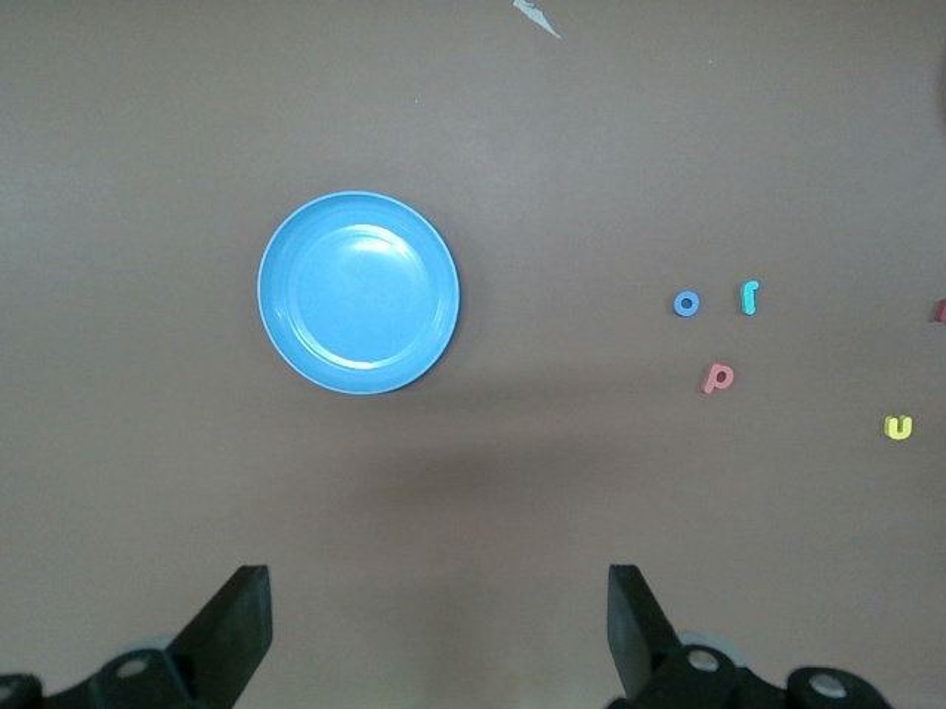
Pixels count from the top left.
How far ahead along the tool axis is the blue plate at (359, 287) from the TCP? Report lengths in meters. A rough figure will do. -> 0.42 m forward.
As seen by the hand camera, should the hand move up or down to line up on the blue plate? -> Up.
The gripper needs to line up with the blue plate; what side-to-side move does that take? Report lengths in meters. A rough figure will do. -> Looks like 0.11 m to the left.
